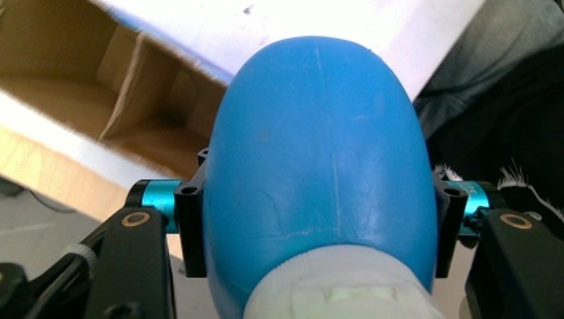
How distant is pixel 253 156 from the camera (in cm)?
7.2

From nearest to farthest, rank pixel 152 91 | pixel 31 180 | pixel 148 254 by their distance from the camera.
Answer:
pixel 148 254 → pixel 152 91 → pixel 31 180

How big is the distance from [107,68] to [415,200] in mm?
418

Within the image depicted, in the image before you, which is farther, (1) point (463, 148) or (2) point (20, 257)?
(2) point (20, 257)

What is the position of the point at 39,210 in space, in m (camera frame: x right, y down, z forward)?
(-0.946, 0.198, 1.116)

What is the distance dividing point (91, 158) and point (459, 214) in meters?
0.47

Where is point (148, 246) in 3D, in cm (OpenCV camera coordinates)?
(-2.9, 1.9, 6.3)

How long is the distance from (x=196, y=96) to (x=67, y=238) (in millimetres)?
1148

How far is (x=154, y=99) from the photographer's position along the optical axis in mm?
327

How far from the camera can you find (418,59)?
1.302ft

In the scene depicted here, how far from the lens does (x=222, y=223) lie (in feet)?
0.23

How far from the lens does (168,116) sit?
1.293 ft

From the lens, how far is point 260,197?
0.224 feet

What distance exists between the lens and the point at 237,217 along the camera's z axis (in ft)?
0.23

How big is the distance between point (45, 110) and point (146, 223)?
9.13 inches

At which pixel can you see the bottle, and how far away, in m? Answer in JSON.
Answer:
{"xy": [313, 160], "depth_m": 0.069}

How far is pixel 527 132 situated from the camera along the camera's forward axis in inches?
17.49

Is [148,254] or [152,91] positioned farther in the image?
[152,91]
